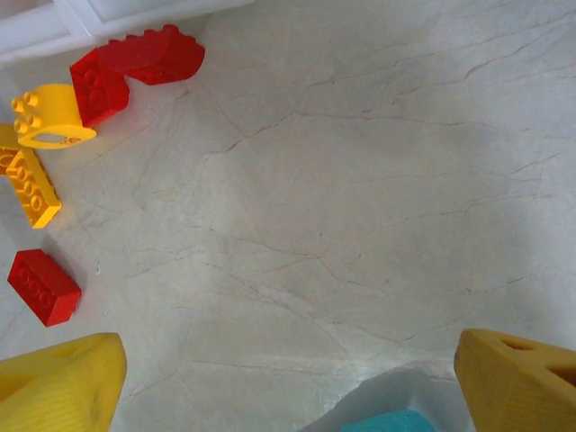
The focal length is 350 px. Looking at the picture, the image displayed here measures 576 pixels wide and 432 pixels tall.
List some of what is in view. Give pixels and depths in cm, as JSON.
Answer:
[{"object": "table", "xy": [360, 180], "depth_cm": 19.3}]

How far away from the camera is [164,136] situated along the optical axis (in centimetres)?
25.1

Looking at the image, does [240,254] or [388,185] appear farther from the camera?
[240,254]

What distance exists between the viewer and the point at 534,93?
0.519 feet

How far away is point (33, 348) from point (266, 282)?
26.3cm

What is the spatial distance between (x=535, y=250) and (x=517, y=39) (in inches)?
3.82

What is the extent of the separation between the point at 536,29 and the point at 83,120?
0.275 metres

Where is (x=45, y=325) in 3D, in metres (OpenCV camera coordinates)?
(-0.191, 0.087, 0.281)

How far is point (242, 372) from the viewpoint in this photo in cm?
23.1

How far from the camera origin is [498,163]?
165 millimetres

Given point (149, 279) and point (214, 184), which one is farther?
point (149, 279)

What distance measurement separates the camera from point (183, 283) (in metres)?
0.249

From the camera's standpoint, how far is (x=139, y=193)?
264 millimetres

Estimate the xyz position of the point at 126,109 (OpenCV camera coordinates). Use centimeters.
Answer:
(-11.9, -8.2, 26.6)

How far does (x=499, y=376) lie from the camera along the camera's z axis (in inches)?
2.99

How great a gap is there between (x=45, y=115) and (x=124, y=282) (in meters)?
0.134

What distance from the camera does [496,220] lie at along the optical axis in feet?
0.546
